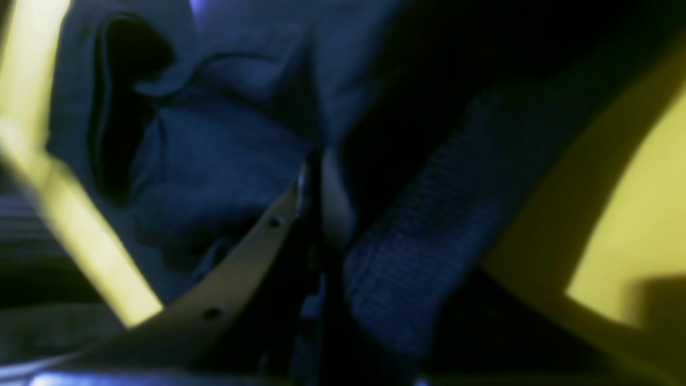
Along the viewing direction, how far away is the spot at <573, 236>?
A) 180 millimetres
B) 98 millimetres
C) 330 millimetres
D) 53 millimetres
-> B
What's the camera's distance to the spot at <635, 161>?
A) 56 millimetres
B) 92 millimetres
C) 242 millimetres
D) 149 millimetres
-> B
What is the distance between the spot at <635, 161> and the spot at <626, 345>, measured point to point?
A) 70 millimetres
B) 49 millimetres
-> B
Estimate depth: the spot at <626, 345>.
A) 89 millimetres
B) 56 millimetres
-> A
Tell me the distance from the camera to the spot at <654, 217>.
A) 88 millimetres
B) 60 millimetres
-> A
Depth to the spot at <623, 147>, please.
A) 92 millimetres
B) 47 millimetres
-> A
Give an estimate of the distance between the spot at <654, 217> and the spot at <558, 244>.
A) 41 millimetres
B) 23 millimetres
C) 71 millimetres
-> B
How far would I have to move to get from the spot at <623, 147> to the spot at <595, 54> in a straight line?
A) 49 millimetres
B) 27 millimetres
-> B
